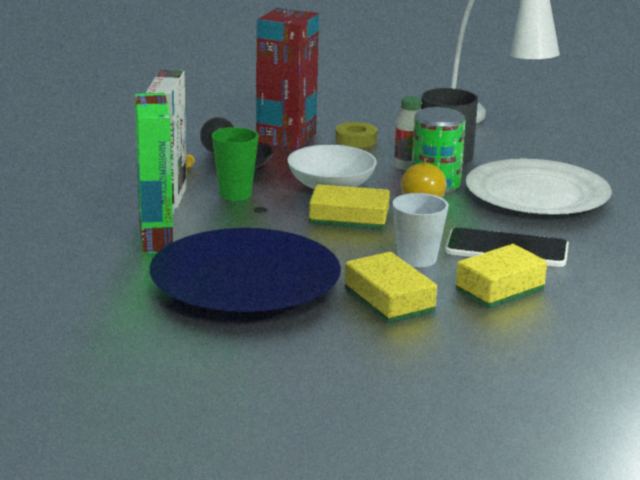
How far does the phone at x=496, y=240 lie from the point of view of this shot?
1.81 metres
How far does the can at x=440, y=142 lie from the point of view of this shot?
1.94 metres
How far does the spot at pixel x=274, y=263 lie from the point of view of this shot?
1.74 metres
How far does the sponge at x=500, y=275 lie from the point of view of this shot?
1.65 metres
How far does the spot at pixel x=456, y=66 lie from the point of view of this shot?
2.24 metres
How far does the bottle at x=405, y=132 lie from the point of view of this shot?
2.04 metres
please estimate depth for the spot at pixel x=445, y=53
2.62 metres
The spot at pixel x=178, y=138 is how far from the camera?
1.88 metres
